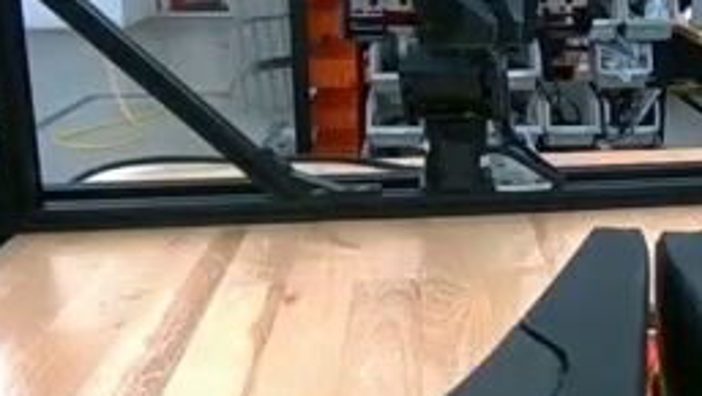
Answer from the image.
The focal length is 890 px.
Say which is nearer to the lens: the spot at (288,342) or the spot at (692,162). -> The spot at (288,342)
I'm trying to tell which is farther from the camera, the spot at (476,148) or the spot at (345,72). -> The spot at (345,72)
Is the spot at (282,116) or the spot at (626,247) the nearer one? -> The spot at (626,247)
